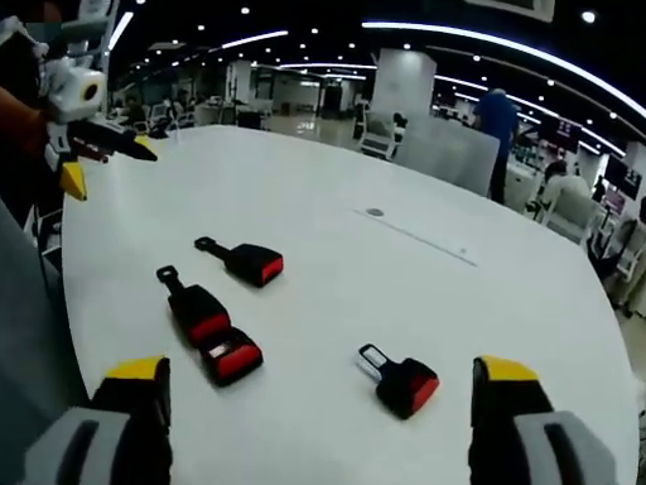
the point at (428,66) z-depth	4.36 meters
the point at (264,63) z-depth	5.81 meters
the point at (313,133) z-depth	5.49 meters
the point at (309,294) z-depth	0.33 meters
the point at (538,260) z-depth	0.52 meters
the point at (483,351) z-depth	0.27 meters
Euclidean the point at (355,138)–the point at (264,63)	3.49 meters
